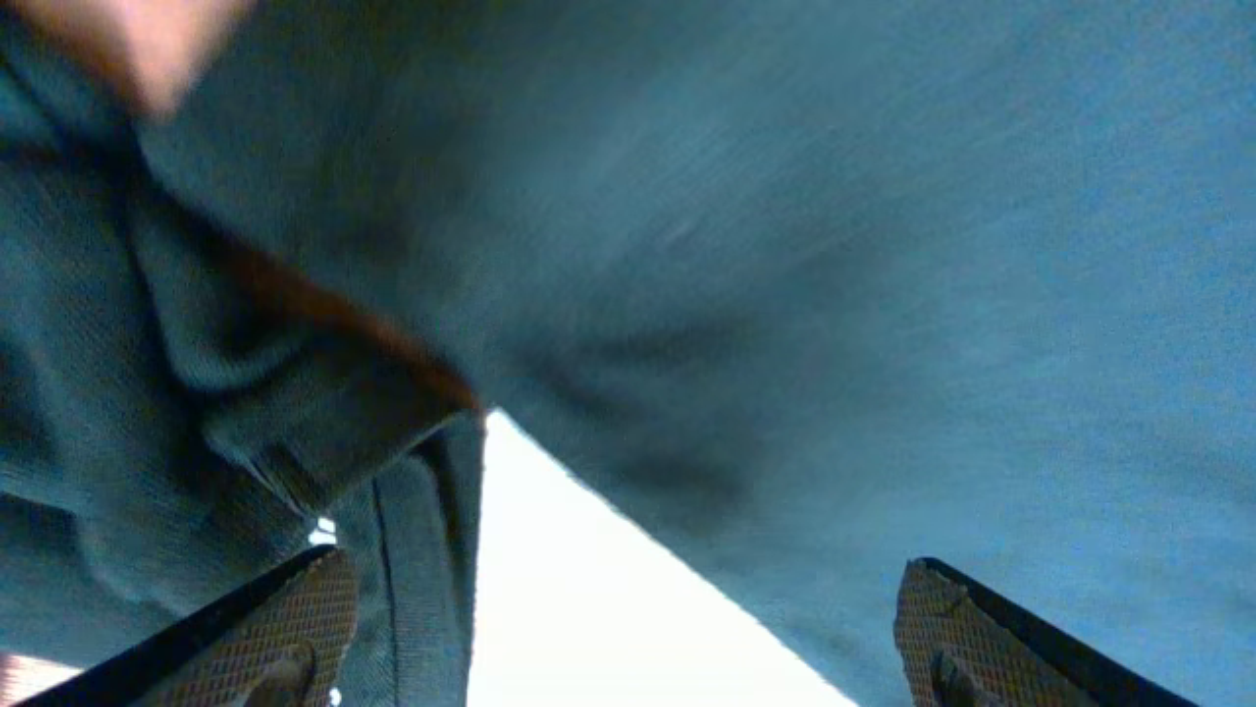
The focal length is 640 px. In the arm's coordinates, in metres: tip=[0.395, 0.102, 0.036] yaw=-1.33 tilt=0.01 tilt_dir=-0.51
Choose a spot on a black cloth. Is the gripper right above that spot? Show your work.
Black cloth: at (821, 246)
Spot straight below the gripper: (625, 423)
Offset right in the picture ≈ 0.036 m
Offset up in the picture ≈ 0.038 m
Picture right, in the arm's axes = (cos(yaw), sin(yaw)) = (cos(-1.33), sin(-1.33)) = (0.238, -0.971)
Picture up, in the arm's axes = (-sin(yaw), cos(yaw)) = (0.971, 0.238)
Move = offset right × picture right + offset up × picture up = 0.036 × (0.238, -0.971) + 0.038 × (0.971, 0.238) = (0.045, -0.026) m
Goal = tip + move = (0.395, 0.102) + (0.045, -0.026) = (0.440, 0.076) m
Distance to move = √(0.045² + (-0.026)²) = 0.052 m
Lined up (within 0.02 m)? 0.052 ≥ 0.02, so no
